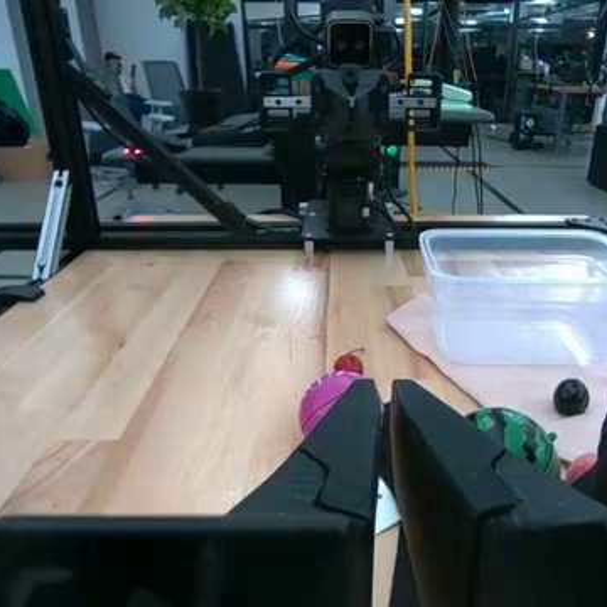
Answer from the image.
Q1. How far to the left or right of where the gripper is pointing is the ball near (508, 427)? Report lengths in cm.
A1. right 8.1

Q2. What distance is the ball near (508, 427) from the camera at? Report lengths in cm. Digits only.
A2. 29.5

